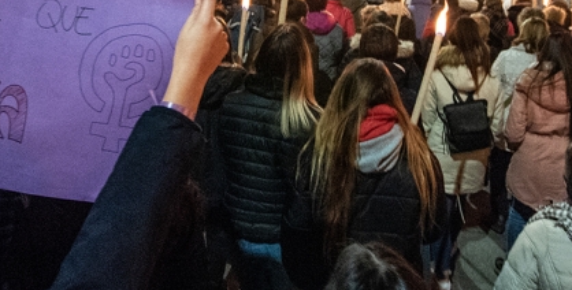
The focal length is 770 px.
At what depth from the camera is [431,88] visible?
16.6 feet

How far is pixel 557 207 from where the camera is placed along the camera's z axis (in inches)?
112

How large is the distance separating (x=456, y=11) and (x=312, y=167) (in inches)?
210

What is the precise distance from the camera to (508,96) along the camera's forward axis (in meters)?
5.81

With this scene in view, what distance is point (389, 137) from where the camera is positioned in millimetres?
3217

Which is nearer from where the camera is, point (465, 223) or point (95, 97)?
point (95, 97)

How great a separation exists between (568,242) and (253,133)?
145 cm

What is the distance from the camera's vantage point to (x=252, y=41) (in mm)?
6695

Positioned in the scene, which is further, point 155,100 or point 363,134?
point 363,134

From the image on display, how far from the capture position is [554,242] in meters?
2.74

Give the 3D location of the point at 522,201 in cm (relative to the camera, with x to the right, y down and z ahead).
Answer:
(138, 33, 455)

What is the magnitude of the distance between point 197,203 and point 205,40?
573 mm

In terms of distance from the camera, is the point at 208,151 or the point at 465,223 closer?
the point at 208,151

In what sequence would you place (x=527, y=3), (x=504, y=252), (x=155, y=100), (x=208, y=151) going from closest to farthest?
(x=155, y=100) < (x=208, y=151) < (x=504, y=252) < (x=527, y=3)

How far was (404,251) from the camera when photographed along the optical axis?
131 inches

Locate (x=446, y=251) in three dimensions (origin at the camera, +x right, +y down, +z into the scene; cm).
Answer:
(103, 68, 497)

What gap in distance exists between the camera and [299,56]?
3.56 m

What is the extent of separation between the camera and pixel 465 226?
251 inches

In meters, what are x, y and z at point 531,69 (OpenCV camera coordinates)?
(1.47, -0.46, 4.60)

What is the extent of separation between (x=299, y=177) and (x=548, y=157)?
1835mm

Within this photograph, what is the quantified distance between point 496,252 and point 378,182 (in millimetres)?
2889

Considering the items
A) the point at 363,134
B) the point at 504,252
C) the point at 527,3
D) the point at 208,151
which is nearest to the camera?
the point at 363,134

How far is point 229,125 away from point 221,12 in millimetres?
2858
